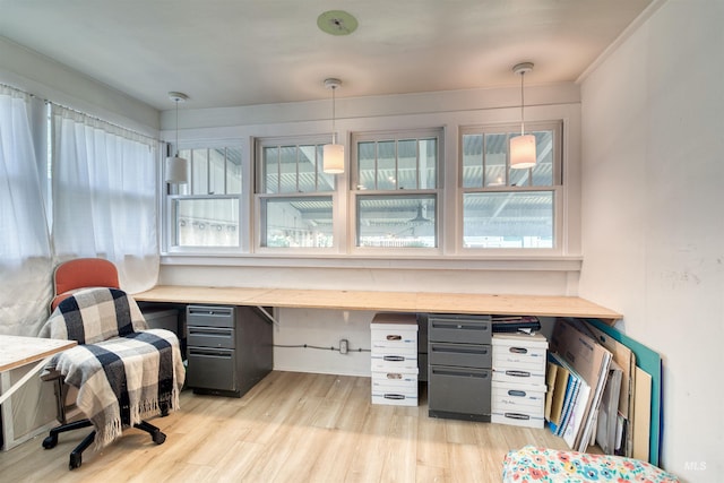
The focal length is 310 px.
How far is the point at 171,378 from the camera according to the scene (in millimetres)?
2039

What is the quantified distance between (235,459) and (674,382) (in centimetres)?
235

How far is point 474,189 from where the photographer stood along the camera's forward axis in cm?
272

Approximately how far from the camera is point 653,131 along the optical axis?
1.69m

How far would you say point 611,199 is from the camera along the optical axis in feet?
6.91

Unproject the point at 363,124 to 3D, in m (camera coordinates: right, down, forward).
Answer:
(0.02, -1.06, 2.84)

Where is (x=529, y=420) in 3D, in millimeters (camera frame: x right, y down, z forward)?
(1142, 1215, 2129)

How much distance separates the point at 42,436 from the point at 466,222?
11.2 ft

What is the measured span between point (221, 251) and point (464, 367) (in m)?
2.43

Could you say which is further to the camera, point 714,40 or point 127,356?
point 127,356

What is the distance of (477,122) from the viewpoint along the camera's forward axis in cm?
267

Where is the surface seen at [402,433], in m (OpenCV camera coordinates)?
(0.26, 1.26, 2.05)

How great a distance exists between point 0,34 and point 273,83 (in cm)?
164

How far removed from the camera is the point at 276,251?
303cm

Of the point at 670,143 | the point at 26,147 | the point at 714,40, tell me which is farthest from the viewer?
the point at 26,147

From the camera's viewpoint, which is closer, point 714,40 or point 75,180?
point 714,40

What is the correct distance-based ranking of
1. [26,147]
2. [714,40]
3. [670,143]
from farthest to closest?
[26,147] > [670,143] > [714,40]

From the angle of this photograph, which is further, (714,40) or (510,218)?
(510,218)

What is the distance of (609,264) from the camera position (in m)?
2.12

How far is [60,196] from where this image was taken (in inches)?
89.2

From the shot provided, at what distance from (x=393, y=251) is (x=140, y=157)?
2.51 meters

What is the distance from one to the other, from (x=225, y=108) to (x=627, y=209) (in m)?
3.37

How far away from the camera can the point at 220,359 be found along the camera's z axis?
2.46 m
